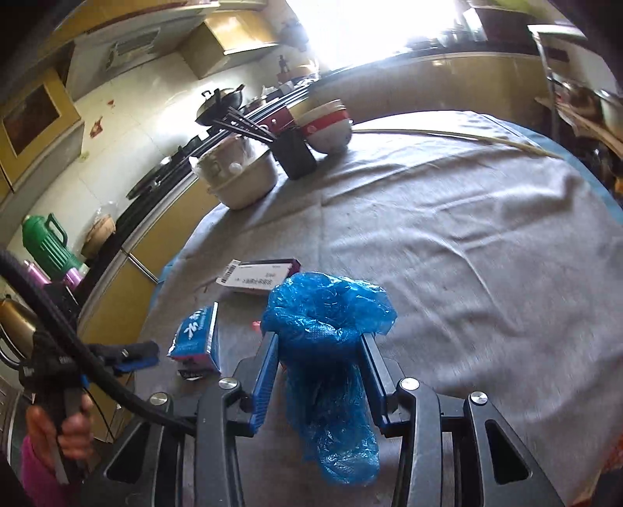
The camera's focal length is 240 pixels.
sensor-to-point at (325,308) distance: 12.6 cm
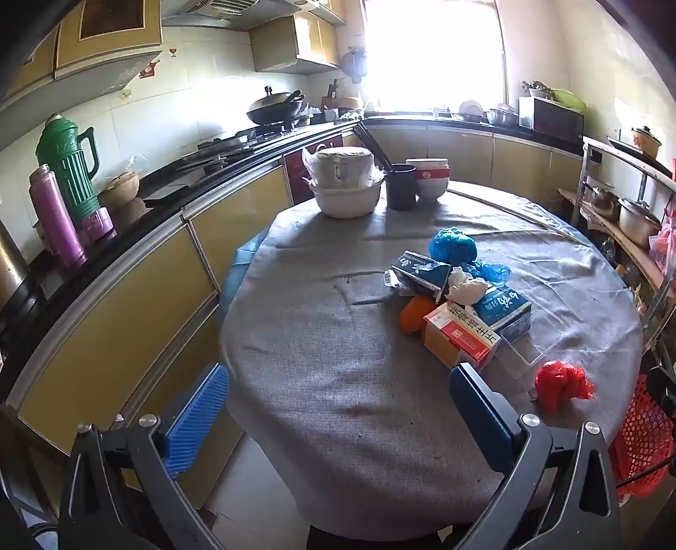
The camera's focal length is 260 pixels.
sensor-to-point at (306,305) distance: 38.1 cm
